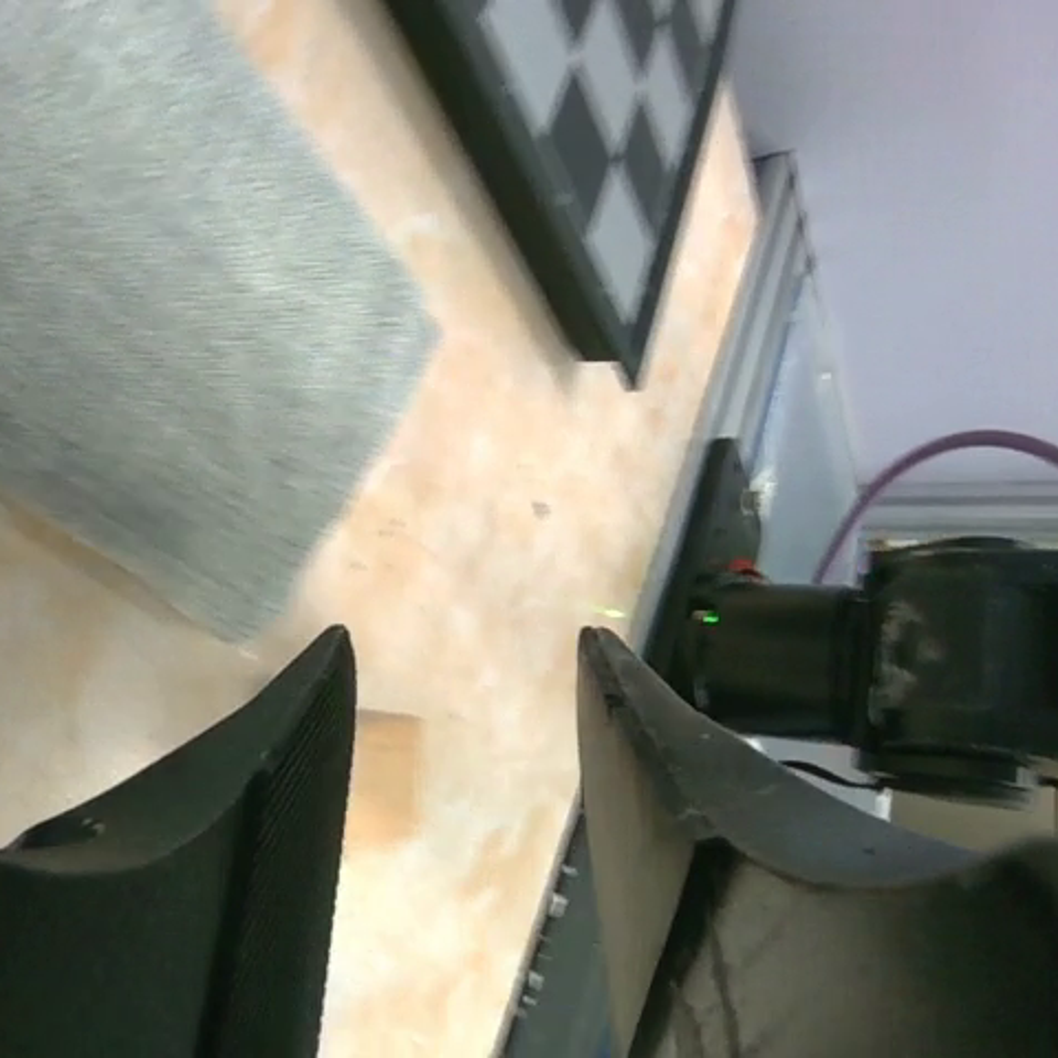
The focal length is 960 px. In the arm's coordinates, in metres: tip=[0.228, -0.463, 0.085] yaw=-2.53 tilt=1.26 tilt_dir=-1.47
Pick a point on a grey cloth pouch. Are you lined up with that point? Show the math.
Grey cloth pouch: at (117, 281)
Going straight down, the gripper lands at: (201, 648)
Gap right in the image ≈ -0.044 m
Gap up in the image ≈ 0.052 m
Image right, in the arm's axes = (cos(yaw), sin(yaw)) = (cos(-2.53), sin(-2.53)) = (-0.819, -0.574)
Image up, in the arm's axes = (-sin(yaw), cos(yaw)) = (0.574, -0.819)
Move = gap right × image right + gap up × image up = -0.044 × (-0.819, -0.574) + 0.052 × (0.574, -0.819) = (0.066, -0.017) m
Goal = tip + move = (0.228, -0.463) + (0.066, -0.017) = (0.294, -0.480) m
Distance to move = √(0.066² + (-0.017)²) = 0.068 m
Lined up (within 0.02 m)? 0.068 ≥ 0.02, so no
